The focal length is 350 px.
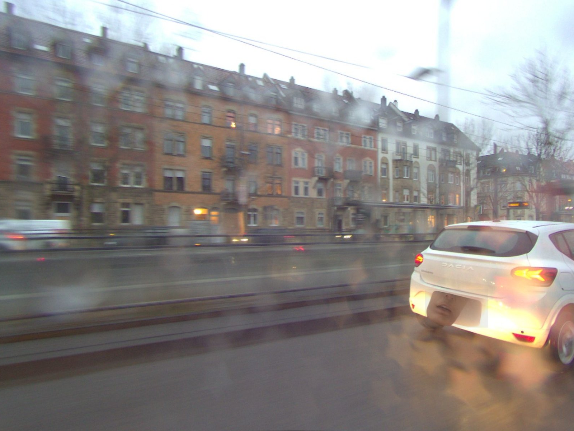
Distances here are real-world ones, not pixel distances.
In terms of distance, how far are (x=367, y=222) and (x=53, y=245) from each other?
1563 cm

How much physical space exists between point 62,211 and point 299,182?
24.8 m

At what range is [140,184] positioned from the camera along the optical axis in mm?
34777

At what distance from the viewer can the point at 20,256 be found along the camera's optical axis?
11.5 metres

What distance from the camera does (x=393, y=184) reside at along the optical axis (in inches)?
2052

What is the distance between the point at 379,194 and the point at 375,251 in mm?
46318

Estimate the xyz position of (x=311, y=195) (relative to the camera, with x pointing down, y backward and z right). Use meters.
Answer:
(-2.46, -44.82, 3.16)

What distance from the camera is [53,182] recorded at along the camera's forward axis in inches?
1222

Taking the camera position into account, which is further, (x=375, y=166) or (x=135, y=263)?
(x=375, y=166)

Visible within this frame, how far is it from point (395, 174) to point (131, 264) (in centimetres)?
5141

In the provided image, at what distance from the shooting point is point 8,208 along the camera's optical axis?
2939 centimetres

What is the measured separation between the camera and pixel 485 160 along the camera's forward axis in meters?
27.3

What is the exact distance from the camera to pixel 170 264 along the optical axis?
4715mm

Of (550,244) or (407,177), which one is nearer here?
(550,244)

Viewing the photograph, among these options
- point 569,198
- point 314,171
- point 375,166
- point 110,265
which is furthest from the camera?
point 375,166

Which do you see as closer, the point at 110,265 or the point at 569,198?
the point at 110,265

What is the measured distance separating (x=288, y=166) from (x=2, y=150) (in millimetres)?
27012

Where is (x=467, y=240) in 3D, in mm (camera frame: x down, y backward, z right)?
(245, -3516, 1826)

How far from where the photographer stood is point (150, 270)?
16.4 ft

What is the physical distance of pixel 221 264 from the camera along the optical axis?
16.0ft

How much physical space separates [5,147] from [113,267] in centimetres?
3307

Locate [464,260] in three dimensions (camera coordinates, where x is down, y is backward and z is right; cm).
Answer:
(42, -334, 170)

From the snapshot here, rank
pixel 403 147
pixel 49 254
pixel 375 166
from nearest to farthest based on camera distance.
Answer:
pixel 49 254 < pixel 375 166 < pixel 403 147
